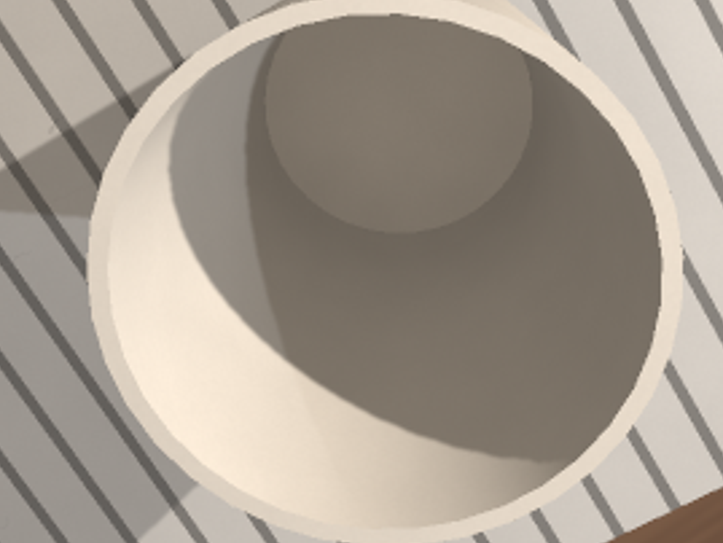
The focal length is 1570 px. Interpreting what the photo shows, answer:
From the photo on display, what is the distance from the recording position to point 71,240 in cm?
33.4

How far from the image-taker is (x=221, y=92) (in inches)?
10.58

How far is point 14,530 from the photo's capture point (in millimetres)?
360

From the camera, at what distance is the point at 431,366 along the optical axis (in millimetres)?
279

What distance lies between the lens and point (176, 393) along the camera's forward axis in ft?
0.80

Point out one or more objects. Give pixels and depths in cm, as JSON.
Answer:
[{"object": "cup", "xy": [385, 262], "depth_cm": 31.4}]
